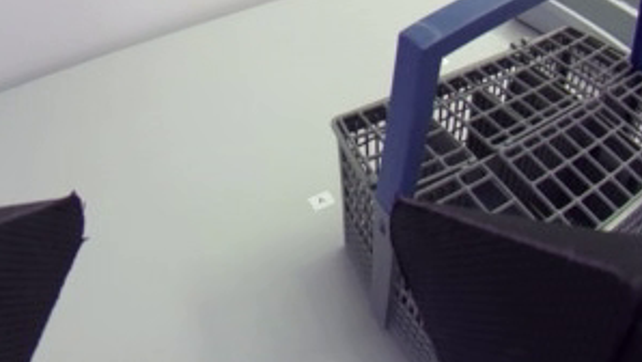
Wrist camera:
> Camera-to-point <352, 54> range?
21.7 inches
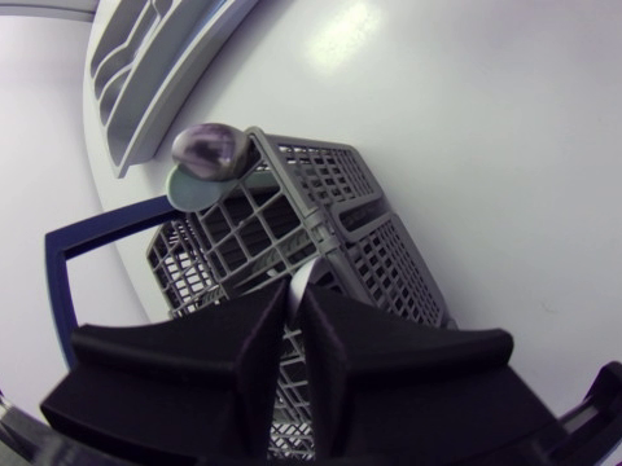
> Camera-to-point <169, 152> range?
13.8 inches
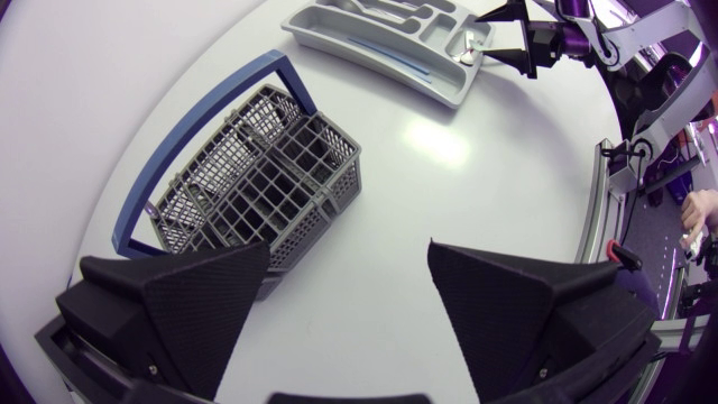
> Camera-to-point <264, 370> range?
10.7 inches
